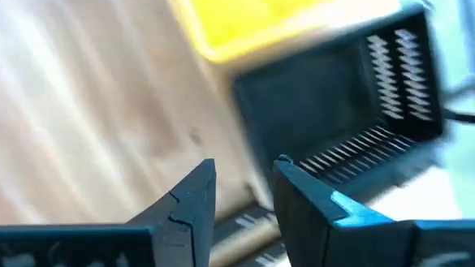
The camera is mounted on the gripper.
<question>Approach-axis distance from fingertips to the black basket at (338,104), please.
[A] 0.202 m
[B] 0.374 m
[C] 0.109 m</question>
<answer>[A]</answer>
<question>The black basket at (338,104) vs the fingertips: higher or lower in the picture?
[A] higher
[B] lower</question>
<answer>[A]</answer>
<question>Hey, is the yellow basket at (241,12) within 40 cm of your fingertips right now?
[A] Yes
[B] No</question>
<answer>[A]</answer>
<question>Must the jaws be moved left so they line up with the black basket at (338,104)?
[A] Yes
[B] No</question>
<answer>[B]</answer>
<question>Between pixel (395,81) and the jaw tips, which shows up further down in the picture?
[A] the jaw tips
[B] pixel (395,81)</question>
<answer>[A]</answer>
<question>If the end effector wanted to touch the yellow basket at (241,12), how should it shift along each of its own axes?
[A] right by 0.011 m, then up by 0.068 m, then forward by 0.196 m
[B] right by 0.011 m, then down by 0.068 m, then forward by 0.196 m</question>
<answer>[A]</answer>
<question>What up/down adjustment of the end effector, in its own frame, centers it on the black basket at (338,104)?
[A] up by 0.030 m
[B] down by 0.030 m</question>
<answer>[B]</answer>
